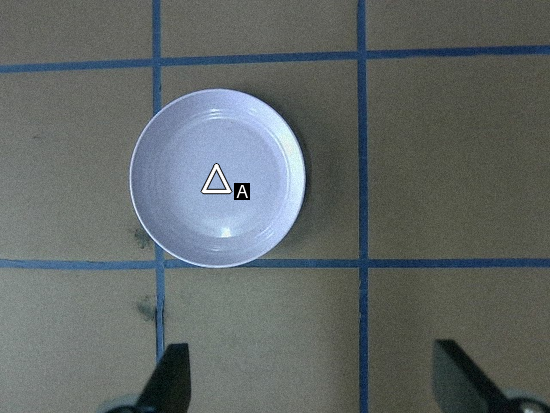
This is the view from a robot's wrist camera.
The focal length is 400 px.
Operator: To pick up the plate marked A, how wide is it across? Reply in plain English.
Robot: Looks like 19.9cm.
